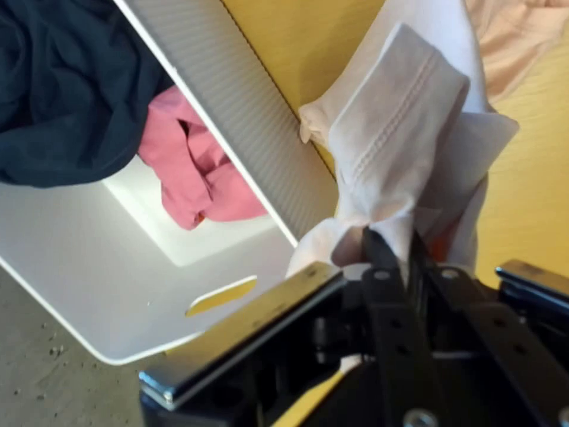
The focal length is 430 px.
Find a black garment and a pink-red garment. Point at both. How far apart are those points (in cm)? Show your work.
Black garment: at (63, 89), depth ~ 40.6 cm
Pink-red garment: at (200, 166), depth ~ 43.3 cm
Offset in the image plane ~ 13.8 cm
Depth offset = 43.3 - 40.6 = 2.7 cm
Distance = sqrt(offset in the image plane**2 + depth offset**2) = sqrt(13.8**2 + 2.7**2) = 14.1 cm
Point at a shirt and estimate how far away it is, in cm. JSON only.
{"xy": [396, 130], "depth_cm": 15.5}
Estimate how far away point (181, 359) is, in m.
0.092
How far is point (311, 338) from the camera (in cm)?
12.2
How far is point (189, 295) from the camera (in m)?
0.496
